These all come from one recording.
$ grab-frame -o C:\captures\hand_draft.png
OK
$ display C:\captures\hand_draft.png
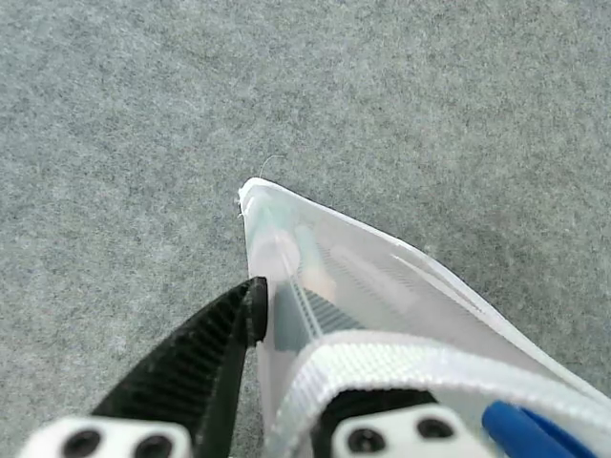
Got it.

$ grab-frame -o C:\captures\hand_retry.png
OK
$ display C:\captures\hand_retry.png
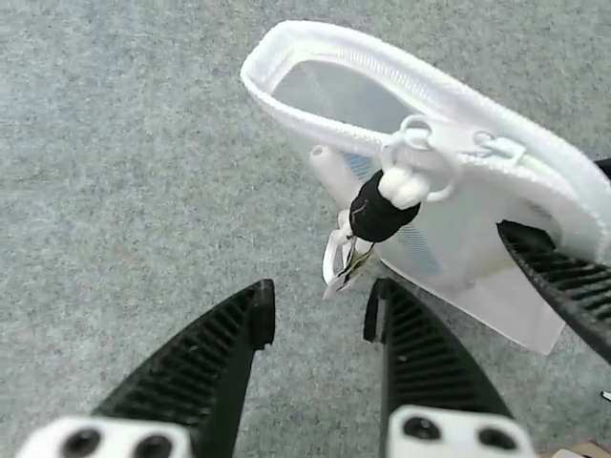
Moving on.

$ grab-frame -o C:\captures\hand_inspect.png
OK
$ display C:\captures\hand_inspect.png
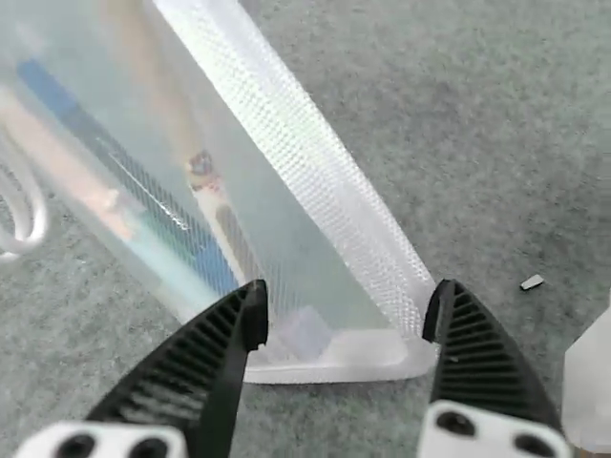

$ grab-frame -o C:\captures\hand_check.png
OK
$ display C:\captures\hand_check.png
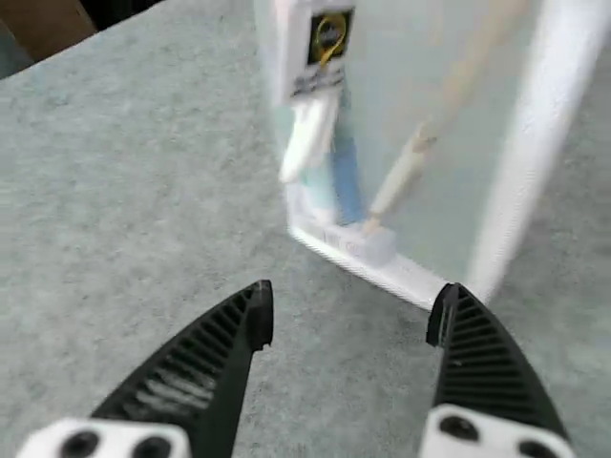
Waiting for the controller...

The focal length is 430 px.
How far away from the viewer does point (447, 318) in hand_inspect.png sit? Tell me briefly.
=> It's 11.2 cm away.
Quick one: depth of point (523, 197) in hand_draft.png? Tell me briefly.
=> That's 31.0 cm.
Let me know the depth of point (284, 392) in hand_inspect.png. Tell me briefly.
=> It's about 20.9 cm away.
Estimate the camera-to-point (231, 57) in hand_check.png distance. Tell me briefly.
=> It's about 37.3 cm away.
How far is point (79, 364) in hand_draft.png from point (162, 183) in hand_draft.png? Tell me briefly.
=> Around 11.7 cm.
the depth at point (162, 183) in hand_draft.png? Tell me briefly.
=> 26.8 cm, roughly.
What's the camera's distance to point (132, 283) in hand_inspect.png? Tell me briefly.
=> 25.9 cm from the camera.
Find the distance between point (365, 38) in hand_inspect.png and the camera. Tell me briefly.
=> About 45.3 cm.
